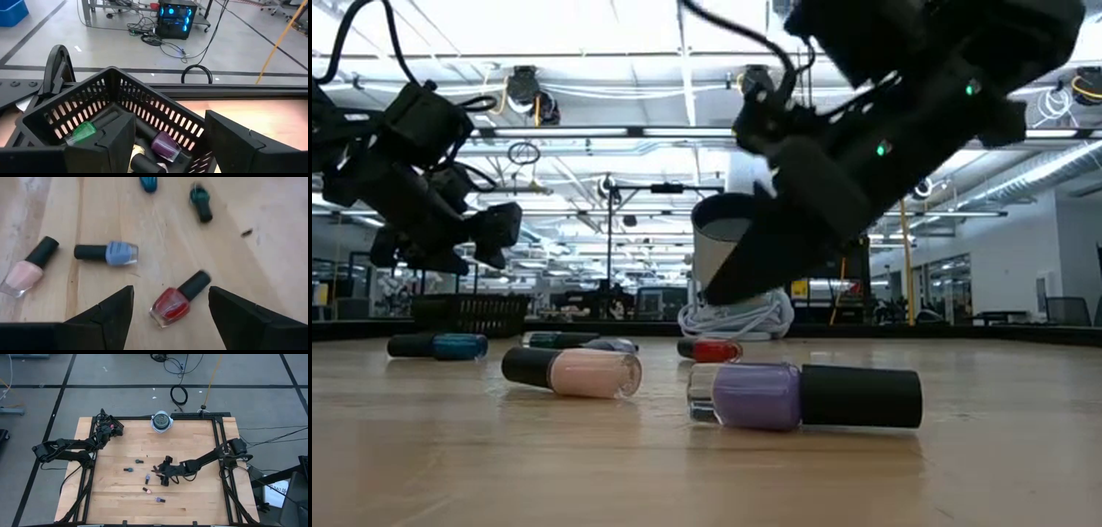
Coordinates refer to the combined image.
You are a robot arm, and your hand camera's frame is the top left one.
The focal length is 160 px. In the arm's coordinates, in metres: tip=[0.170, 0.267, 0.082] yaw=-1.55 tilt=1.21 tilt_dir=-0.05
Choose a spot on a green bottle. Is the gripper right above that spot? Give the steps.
Green bottle: pixel (84, 132)
Going straight down, the gripper lands at: (153, 159)
Gap right in the image ≈ -0.075 m
Gap up in the image ≈ 0.023 m
Image right, in the arm's axes = (cos(yaw), sin(yaw)) = (cos(-1.55), sin(-1.55)) = (0.021, -1.000)
Image up, in the arm's axes = (-sin(yaw), cos(yaw)) = (1.000, 0.021)
Move = gap right * image right + gap up * image up = -0.075 * (0.021, -1.000) + 0.023 * (1.000, 0.021) = (0.021, 0.075) m
Target = tip + move = (0.170, 0.267) + (0.021, 0.075) = (0.191, 0.342) m
Distance to move = sqrt(0.021^2 + 0.075^2) = 0.078 m
Lined up (within 0.02 m)? 0.078 >= 0.02, so no
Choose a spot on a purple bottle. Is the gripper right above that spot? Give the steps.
Purple bottle: pixel (165, 145)
Going straight down, the gripper lands at: (153, 159)
Gap right in the image ≈ 0.012 m
Gap up in the image ≈ 0.015 m
Image right, in the arm's axes = (cos(yaw), sin(yaw)) = (cos(-1.55), sin(-1.55)) = (0.021, -1.000)
Image up, in the arm's axes = (-sin(yaw), cos(yaw)) = (1.000, 0.021)
Move = gap right * image right + gap up * image up = 0.012 * (0.021, -1.000) + 0.015 * (1.000, 0.021) = (0.015, -0.012) m
Target = tip + move = (0.170, 0.267) + (0.015, -0.012) = (0.185, 0.255) m
Distance to move = sqrt(0.015^2 + (-0.012)^2) = 0.019 m
Lined up (within 0.02 m)? 0.019 < 0.02, so yes
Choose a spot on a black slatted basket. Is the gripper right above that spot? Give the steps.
Black slatted basket: pixel (120, 104)
Going straight down, the gripper lands at: (153, 159)
Gap right in the image ≈ -0.045 m
Gap up in the image ≈ 0.074 m
Image right, in the arm's axes = (cos(yaw), sin(yaw)) = (cos(-1.55), sin(-1.55)) = (0.021, -1.000)
Image up, in the arm's axes = (-sin(yaw), cos(yaw)) = (1.000, 0.021)
Move = gap right * image right + gap up * image up = -0.045 * (0.021, -1.000) + 0.074 * (1.000, 0.021) = (0.073, 0.047) m
Target = tip + move = (0.170, 0.267) + (0.073, 0.047) = (0.243, 0.314) m
Distance to move = sqrt(0.073^2 + 0.047^2) = 0.087 m
Lined up (within 0.02 m)? 0.087 >= 0.02, so no
